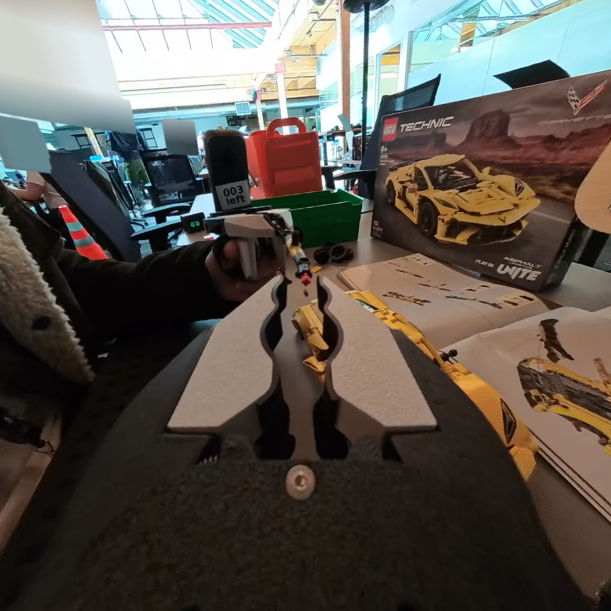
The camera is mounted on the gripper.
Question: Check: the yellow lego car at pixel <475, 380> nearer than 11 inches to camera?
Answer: yes

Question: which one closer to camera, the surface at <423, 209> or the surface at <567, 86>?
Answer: the surface at <567, 86>

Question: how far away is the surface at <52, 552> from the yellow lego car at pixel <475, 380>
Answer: about 12.9 inches

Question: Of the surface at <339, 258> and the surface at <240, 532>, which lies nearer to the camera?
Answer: the surface at <240, 532>

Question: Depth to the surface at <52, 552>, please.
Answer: about 6.5 inches

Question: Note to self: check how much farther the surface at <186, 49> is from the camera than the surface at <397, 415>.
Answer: about 181.9 inches

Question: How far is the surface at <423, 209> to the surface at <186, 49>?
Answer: about 259.2 inches

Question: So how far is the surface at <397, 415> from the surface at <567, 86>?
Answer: about 18.8 inches

